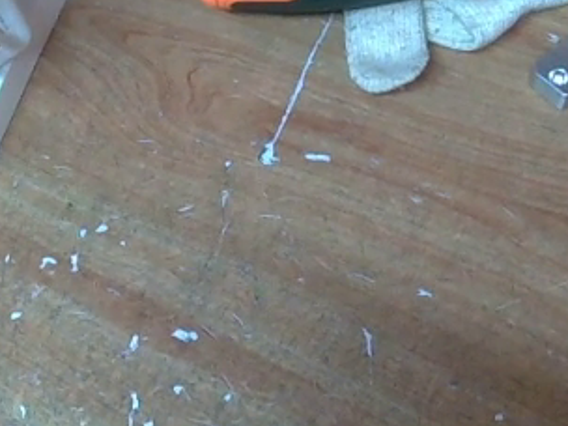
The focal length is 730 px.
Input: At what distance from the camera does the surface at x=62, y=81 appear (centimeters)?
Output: 31.5 cm
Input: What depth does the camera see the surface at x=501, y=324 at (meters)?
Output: 0.241 m
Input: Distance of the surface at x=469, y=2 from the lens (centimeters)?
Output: 29.8 cm
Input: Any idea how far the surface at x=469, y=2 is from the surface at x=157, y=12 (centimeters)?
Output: 13.7 cm
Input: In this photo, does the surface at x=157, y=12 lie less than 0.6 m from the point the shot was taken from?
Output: yes
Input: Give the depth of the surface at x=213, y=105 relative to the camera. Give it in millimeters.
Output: 299 mm
